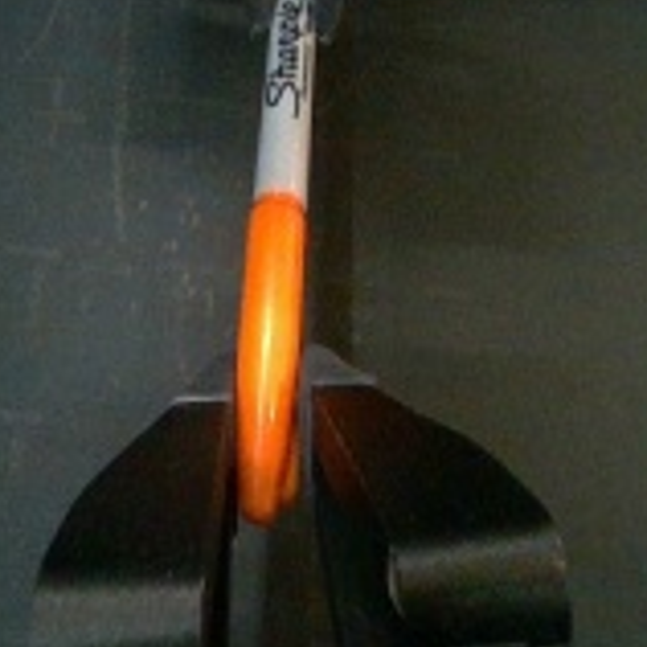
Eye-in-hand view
(1) Please give distance of point (550, 92) from point (182, 190). (Unit: m) Round it. Answer in JSON.
Solution: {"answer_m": 0.13}
(2) Give me the depth of point (182, 190). (Unit: m) Round it. Answer in JSON.
Solution: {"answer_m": 0.21}
(3) How far off is point (550, 92) from whoever took this picture, in m? Round it. Answer in JSON.
Solution: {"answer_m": 0.23}
